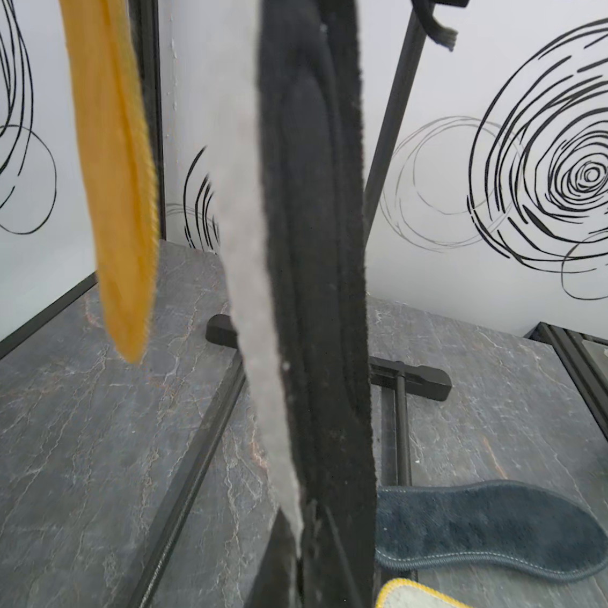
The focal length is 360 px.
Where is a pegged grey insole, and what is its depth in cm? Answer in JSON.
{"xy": [506, 523], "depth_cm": 32.5}
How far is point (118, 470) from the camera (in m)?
0.314
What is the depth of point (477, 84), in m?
0.486
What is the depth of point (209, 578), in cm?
26.7
